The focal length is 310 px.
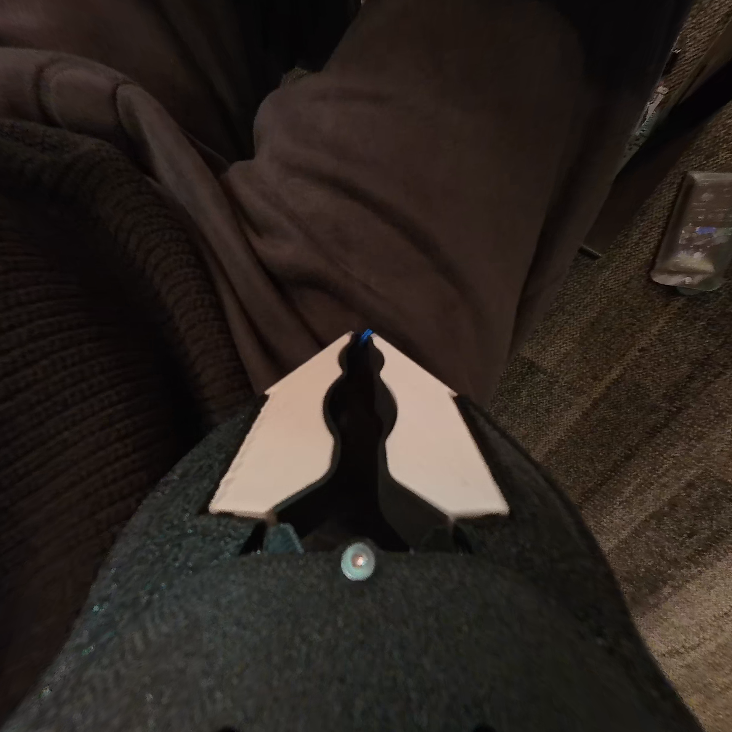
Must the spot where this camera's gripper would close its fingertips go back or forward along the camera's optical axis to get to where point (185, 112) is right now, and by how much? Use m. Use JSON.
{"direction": "forward", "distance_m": 0.038}

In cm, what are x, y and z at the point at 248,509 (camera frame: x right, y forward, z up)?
(-2.5, 6.4, -3.0)

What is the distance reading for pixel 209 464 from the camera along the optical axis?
0.073 m

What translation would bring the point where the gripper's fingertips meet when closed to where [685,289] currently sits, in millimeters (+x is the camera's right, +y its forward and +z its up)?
(612, 436, 131)

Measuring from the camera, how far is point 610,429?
68.4 centimetres

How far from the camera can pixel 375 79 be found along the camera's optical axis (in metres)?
0.138

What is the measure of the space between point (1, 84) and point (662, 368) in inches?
36.54

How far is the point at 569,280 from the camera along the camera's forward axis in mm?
655

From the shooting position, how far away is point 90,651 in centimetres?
4.5

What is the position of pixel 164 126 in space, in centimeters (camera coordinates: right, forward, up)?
(-9.5, 14.5, 11.3)

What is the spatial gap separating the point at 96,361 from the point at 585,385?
82.1 cm

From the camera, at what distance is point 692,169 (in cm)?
56.0

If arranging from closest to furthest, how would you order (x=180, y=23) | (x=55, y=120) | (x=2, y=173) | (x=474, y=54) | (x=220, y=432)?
(x=220, y=432) → (x=2, y=173) → (x=474, y=54) → (x=55, y=120) → (x=180, y=23)

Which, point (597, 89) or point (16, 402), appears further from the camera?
point (597, 89)

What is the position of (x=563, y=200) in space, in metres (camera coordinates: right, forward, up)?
(0.108, 0.169, 0.091)

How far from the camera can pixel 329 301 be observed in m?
0.146

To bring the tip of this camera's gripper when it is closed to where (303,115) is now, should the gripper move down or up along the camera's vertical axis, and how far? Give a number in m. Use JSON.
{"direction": "up", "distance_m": 0.106}

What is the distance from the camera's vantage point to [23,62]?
0.139 meters

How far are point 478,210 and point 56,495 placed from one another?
0.627 ft

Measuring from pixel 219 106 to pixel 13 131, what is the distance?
109 millimetres

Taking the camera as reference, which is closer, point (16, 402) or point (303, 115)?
point (16, 402)

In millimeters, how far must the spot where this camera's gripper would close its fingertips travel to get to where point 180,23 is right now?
220

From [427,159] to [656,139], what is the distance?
28.30 inches

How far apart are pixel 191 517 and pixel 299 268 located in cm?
11.1

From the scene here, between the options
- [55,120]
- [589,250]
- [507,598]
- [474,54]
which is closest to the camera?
[507,598]

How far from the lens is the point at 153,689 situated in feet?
0.129

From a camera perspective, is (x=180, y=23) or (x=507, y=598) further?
(x=180, y=23)
